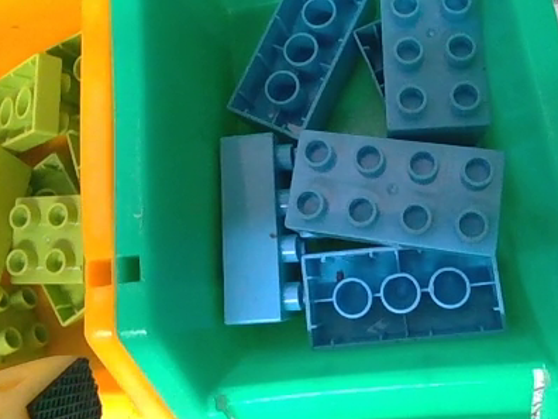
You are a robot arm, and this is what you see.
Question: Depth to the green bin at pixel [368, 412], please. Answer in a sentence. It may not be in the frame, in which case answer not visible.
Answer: The green bin at pixel [368, 412] sits about 165 mm away.

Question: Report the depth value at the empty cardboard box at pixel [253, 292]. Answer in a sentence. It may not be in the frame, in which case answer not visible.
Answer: not visible

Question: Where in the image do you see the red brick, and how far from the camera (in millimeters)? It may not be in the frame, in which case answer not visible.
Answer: not visible

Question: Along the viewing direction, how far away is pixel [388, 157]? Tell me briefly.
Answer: 163 mm or so.

